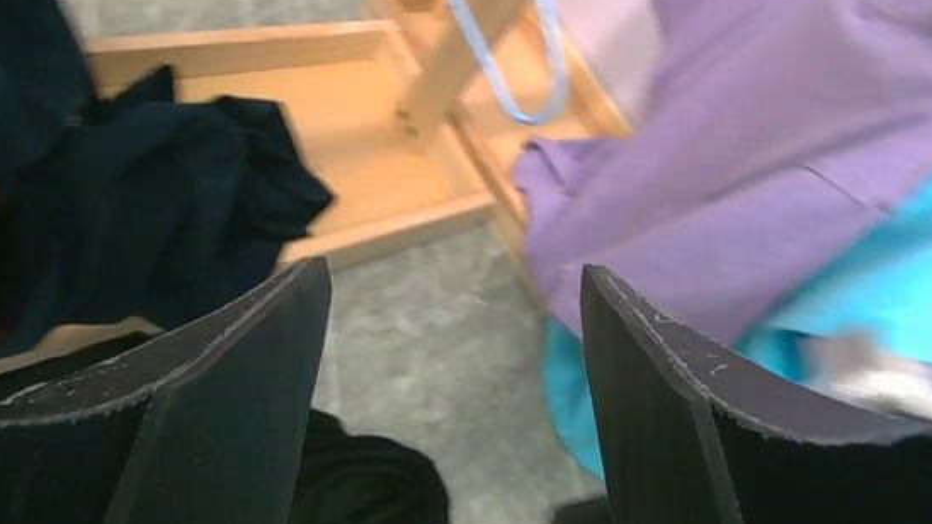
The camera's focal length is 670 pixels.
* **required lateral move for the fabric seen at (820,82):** right
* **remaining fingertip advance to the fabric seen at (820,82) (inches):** 9.7
